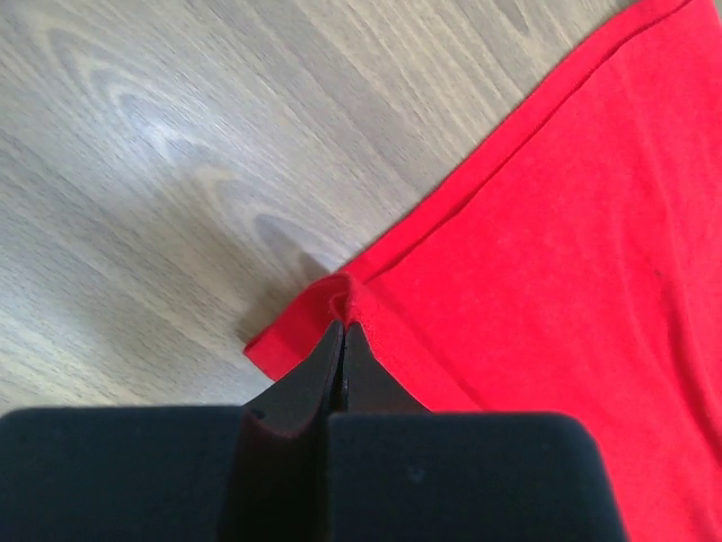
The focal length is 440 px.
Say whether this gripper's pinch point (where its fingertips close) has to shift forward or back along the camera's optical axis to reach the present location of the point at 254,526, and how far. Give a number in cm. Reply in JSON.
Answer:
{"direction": "back", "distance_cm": 10.7}

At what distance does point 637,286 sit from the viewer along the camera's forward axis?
28.6cm

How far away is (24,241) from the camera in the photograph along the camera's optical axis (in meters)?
0.16

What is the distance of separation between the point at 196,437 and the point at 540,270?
0.817 ft

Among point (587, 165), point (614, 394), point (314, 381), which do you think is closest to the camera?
point (314, 381)

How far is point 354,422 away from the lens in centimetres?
3.2

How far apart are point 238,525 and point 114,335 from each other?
0.545ft

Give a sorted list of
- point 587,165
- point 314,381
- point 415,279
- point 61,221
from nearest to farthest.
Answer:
point 314,381
point 61,221
point 415,279
point 587,165

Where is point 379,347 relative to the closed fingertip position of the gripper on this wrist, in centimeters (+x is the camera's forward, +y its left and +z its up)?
(7.6, -1.4, -1.7)

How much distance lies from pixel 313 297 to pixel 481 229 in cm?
9.7

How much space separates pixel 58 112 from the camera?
15.8 cm

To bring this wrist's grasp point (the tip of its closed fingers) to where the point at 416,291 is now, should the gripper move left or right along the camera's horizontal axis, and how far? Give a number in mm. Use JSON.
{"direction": "right", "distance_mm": 33}

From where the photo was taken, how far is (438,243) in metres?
0.23

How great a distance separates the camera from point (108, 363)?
17.8 cm

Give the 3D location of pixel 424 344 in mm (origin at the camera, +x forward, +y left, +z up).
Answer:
(232, -32, -36)

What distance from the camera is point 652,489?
0.33 m

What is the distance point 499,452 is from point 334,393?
63 millimetres

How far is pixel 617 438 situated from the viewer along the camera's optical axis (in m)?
0.30

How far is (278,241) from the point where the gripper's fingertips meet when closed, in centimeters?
6.6

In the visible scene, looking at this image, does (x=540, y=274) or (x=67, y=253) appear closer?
(x=67, y=253)

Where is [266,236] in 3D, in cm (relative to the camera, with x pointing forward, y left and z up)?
(19.3, 4.3, 1.7)

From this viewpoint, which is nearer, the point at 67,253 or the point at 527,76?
the point at 67,253

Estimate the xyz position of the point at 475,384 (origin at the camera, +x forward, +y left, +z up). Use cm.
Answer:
(24.8, -6.3, -6.1)

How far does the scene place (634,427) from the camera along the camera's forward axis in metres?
0.31

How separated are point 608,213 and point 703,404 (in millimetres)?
189

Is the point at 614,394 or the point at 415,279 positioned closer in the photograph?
the point at 415,279

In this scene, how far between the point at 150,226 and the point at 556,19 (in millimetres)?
228
